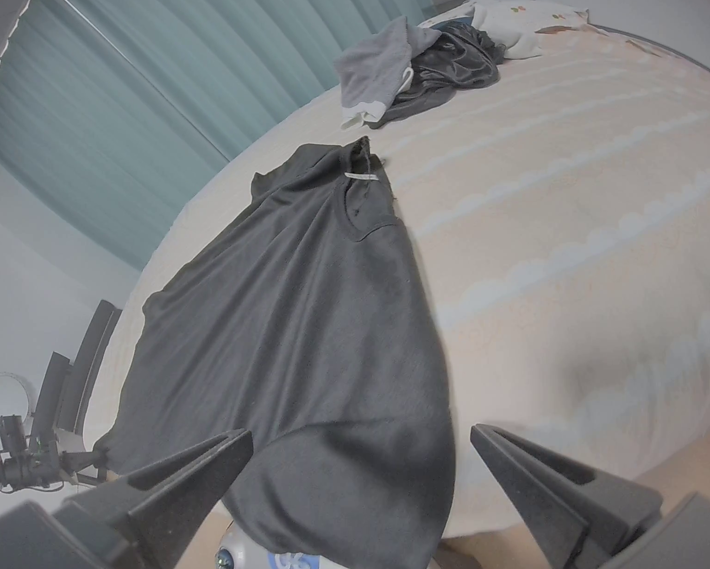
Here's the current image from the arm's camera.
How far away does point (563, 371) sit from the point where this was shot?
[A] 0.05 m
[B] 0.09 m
[B] 0.09 m
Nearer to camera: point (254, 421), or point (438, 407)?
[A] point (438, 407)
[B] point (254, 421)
[A] point (438, 407)
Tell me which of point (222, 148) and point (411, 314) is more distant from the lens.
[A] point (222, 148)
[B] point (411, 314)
[A] point (222, 148)
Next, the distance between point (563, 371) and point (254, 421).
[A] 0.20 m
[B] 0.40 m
[A] 0.20 m
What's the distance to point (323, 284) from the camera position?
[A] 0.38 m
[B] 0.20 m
[B] 0.20 m
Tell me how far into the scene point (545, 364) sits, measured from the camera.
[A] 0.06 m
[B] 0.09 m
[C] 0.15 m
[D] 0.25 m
[B] 0.09 m
